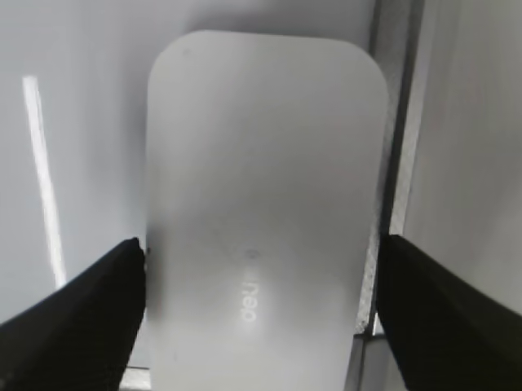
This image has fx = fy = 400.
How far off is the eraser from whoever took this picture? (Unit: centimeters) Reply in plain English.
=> Approximately 11.3 cm.
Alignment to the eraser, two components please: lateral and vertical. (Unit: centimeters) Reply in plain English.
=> Jog 0.1 cm to the right and 1.9 cm up.
